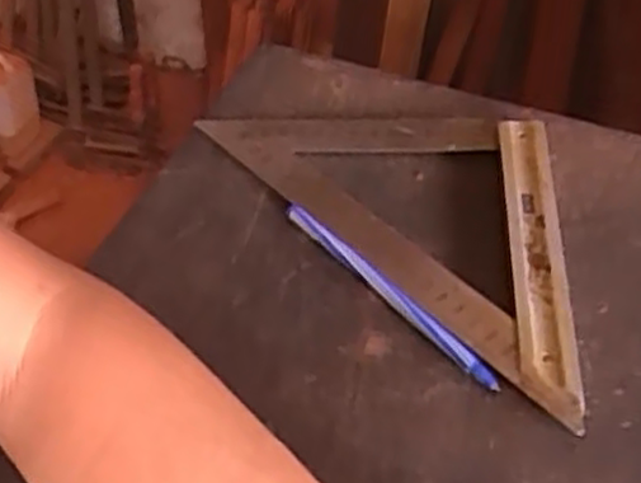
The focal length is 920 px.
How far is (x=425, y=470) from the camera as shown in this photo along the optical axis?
38.0 cm

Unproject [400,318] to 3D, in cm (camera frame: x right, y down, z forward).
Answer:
(3.7, 3.5, 42.7)

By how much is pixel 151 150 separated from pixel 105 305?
1232 millimetres

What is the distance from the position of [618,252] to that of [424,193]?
0.10 m

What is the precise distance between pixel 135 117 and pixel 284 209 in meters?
1.12

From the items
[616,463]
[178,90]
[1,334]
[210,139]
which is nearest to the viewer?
[1,334]

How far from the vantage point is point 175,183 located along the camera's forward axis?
0.49 metres

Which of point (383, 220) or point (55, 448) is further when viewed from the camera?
point (383, 220)

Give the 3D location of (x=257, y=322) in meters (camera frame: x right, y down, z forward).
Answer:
(-0.030, 0.038, 0.431)

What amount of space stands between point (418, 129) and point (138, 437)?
25.3cm

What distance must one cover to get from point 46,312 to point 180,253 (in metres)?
0.14

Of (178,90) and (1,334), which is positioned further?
(178,90)

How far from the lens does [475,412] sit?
39.8cm

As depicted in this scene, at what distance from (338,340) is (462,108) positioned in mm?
168

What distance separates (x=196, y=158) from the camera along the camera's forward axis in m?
0.50

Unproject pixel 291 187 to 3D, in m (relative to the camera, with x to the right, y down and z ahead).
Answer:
(-0.015, -0.028, 0.479)

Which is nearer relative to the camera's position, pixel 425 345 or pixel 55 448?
pixel 55 448

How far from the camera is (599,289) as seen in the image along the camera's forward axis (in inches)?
17.27

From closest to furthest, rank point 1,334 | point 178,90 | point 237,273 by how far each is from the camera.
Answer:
point 1,334 → point 237,273 → point 178,90

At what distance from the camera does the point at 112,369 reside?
329 mm

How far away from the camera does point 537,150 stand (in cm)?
48.5

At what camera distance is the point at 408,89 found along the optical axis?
1.721 ft

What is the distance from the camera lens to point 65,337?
0.33m
